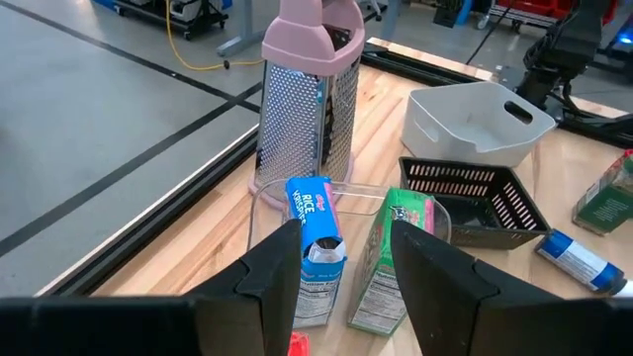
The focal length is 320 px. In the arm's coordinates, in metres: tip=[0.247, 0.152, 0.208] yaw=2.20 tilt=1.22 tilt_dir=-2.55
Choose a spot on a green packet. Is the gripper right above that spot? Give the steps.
Green packet: at (377, 308)
Spot straight below the gripper: below the picture
Error right in the picture ≈ 0.051 m
Error up in the picture ≈ 0.060 m
Picture right, in the arm's axes = (cos(yaw), sin(yaw)) = (cos(2.20), sin(2.20)) = (-0.589, 0.808)
Picture up, in the arm's axes = (-sin(yaw), cos(yaw)) = (-0.808, -0.589)
Move = error right × picture right + error up × picture up = 0.051 × (-0.589, 0.808) + 0.060 × (-0.808, -0.589) = (-0.079, 0.006) m
Goal = tip + move = (0.247, 0.152) + (-0.079, 0.006) = (0.168, 0.158) m
Length of the move = √((-0.079)² + 0.006²) = 0.079 m
Lined up (within 0.02 m)? 0.079 ≥ 0.02, so no
